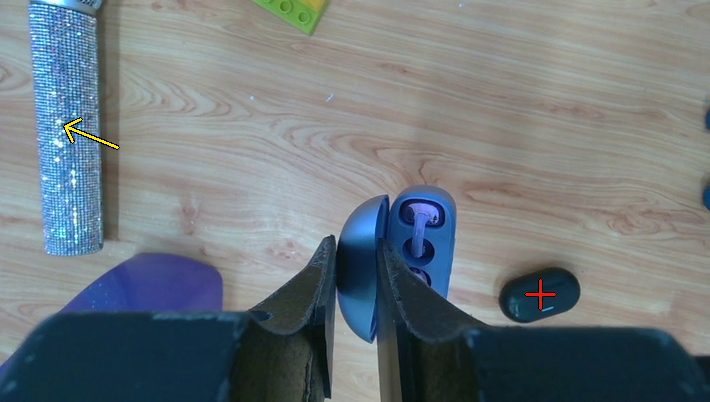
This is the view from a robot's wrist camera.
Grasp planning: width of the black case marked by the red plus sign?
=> 3.8 cm
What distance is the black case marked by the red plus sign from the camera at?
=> 29.6 cm
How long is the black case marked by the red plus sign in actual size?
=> 6.5 cm
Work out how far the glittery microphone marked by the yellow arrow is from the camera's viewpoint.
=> 26.8 cm
